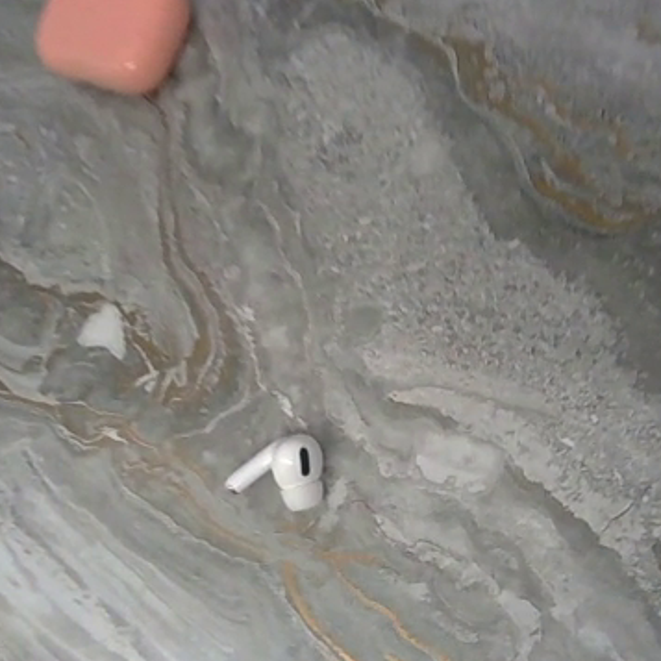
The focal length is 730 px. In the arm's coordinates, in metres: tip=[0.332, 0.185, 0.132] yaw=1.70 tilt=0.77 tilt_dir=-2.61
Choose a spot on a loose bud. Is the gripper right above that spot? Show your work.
Loose bud: at (287, 469)
Going straight down, the gripper lands at: (490, 558)
Error right in the image ≈ -0.053 m
Error up in the image ≈ 0.024 m
Image right, in the arm's axes = (cos(yaw), sin(yaw)) = (cos(1.70), sin(1.70)) = (-0.129, 0.992)
Image up, in the arm's axes = (-sin(yaw), cos(yaw)) = (-0.992, -0.129)
Move = error right * image right + error up * image up = -0.053 * (-0.129, 0.992) + 0.024 * (-0.992, -0.129) = (-0.017, -0.056) m
Goal = tip + move = (0.332, 0.185) + (-0.017, -0.056) = (0.315, 0.129) m
Distance to move = sqrt((-0.017)^2 + (-0.056)^2) = 0.059 m
Lined up (within 0.02 m)? 0.059 >= 0.02, so no
